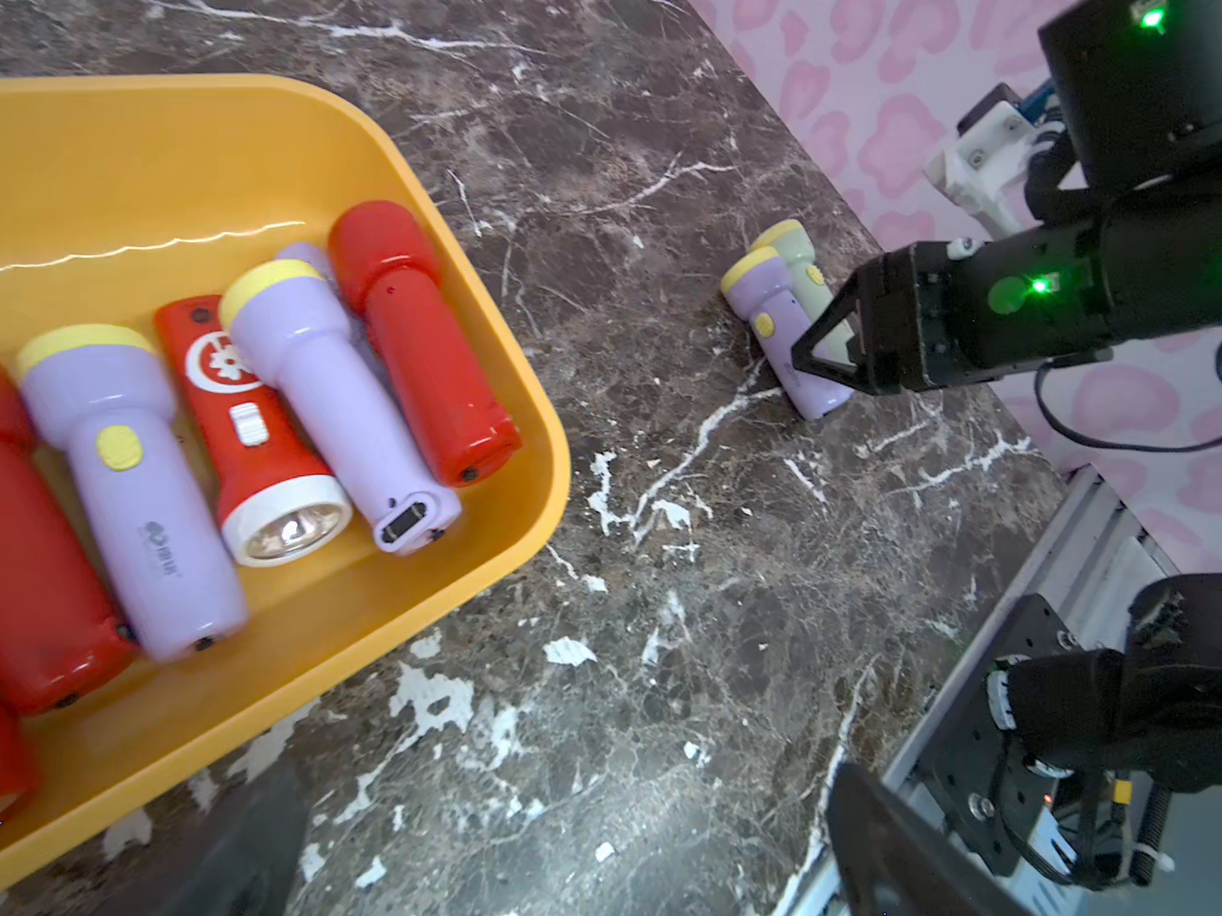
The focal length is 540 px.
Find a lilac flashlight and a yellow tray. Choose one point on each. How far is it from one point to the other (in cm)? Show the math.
Lilac flashlight: pixel (98, 395), depth ≈ 20.0 cm
Yellow tray: pixel (12, 210), depth ≈ 22.9 cm
Gap across the image ≈ 9.9 cm
Depth gap = 22.9 − 20.0 = 2.9 cm
Distance = √(gap across the image² + depth gap²) = √(9.9² + 2.9²) = 10.3 cm
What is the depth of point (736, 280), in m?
0.39
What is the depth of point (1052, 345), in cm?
24.0
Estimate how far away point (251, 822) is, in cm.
8.0
